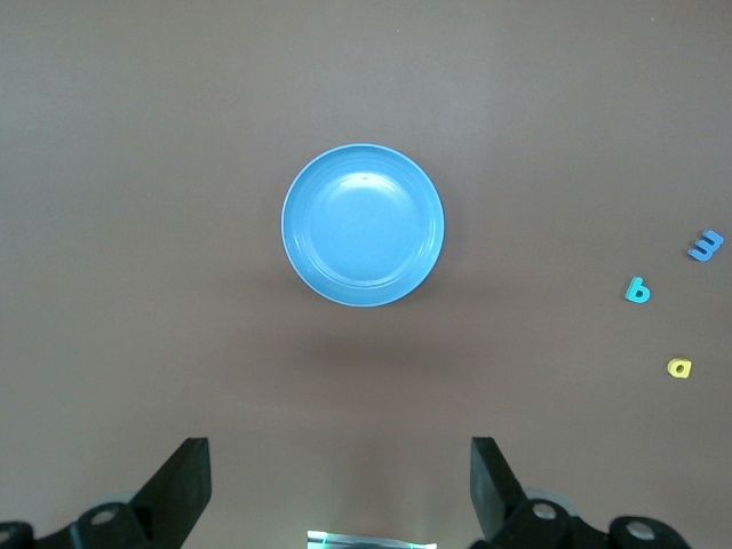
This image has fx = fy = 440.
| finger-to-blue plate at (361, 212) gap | 413 mm |
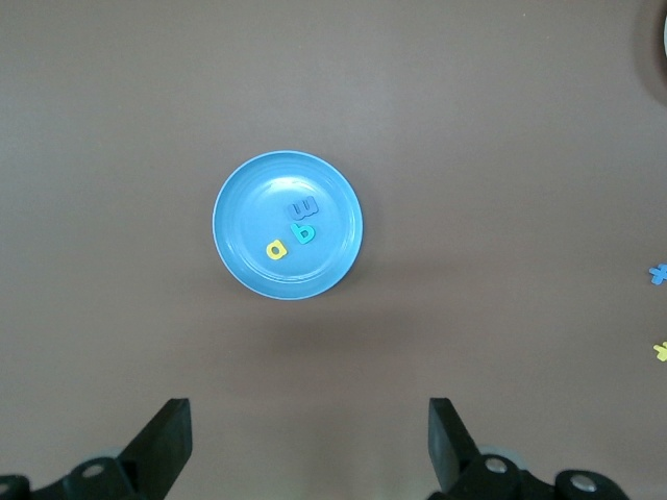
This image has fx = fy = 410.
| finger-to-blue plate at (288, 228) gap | 401 mm |
